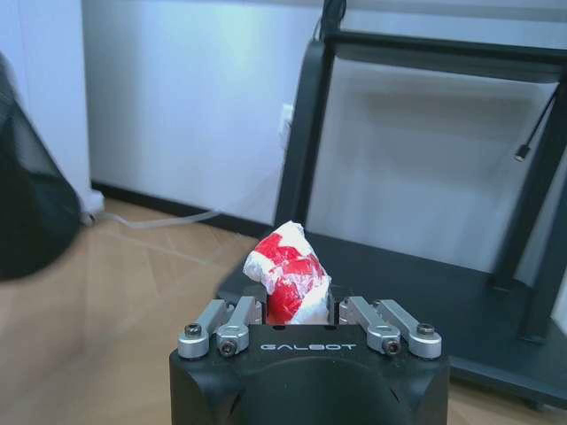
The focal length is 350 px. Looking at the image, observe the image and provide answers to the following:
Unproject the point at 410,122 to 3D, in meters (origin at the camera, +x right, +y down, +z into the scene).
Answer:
(0.348, -0.245, 0.912)

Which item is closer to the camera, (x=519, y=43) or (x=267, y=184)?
(x=519, y=43)

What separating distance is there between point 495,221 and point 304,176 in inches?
20.65

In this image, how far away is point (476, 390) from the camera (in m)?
0.64

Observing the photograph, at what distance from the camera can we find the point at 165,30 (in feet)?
3.48

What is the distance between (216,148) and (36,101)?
484mm

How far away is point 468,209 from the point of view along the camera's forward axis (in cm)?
92.5

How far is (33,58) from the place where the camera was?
77.5 cm

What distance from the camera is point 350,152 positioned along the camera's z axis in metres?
0.98

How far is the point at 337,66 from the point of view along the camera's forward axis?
0.93 meters

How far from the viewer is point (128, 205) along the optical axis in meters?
1.27

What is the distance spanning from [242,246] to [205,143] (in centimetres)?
35.5

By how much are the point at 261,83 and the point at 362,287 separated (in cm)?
64.0

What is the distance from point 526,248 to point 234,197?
0.81m

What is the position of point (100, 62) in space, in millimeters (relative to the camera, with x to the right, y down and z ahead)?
(-604, -519, 1166)

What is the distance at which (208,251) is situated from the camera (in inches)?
40.60

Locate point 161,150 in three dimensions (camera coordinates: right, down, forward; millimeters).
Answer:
(-401, -224, 1186)

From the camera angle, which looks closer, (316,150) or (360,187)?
(316,150)

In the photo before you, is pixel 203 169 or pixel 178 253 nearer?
pixel 178 253

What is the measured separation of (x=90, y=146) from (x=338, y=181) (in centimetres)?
92.6

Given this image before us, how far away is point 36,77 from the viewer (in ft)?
2.60

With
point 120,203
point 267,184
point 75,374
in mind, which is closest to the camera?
point 75,374

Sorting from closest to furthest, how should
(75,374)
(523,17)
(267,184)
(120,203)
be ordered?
(75,374)
(523,17)
(267,184)
(120,203)
